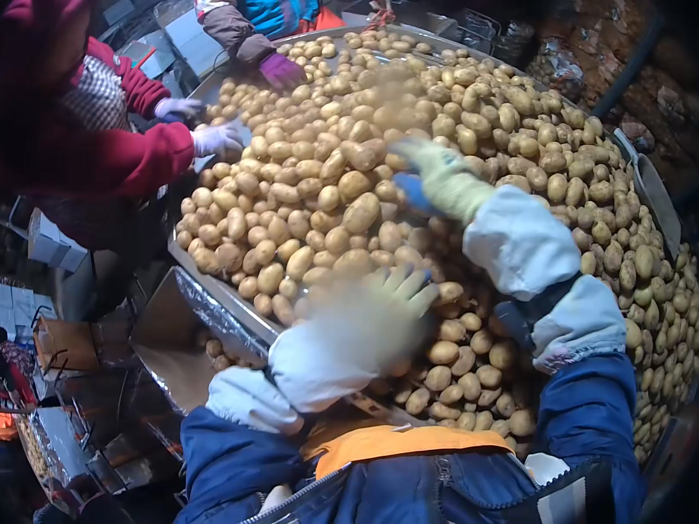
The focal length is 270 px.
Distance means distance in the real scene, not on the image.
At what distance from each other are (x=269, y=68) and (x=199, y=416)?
2.625ft

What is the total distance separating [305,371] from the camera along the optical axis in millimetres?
293

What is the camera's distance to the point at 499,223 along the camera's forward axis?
10.06 inches

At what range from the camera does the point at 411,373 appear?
0.441m

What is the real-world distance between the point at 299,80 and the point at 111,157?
1.730 ft

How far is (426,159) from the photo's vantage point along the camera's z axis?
320 millimetres

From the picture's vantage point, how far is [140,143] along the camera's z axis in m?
0.381

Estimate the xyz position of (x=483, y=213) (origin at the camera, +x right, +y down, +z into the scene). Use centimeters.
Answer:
(14.9, -5.2, 26.7)

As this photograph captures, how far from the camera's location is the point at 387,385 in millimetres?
436

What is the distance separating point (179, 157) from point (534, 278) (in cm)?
67.2

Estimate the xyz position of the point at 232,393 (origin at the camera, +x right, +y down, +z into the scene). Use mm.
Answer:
(-143, 165, 281)

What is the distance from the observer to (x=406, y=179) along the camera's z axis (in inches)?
14.25

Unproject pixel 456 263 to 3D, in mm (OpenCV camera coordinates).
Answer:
(198, 4, 471)

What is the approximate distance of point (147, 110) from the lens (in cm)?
55.8

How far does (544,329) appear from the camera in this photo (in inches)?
8.93

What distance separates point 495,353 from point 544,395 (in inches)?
8.99

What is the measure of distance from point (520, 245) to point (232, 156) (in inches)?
27.05

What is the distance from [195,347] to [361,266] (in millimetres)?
613
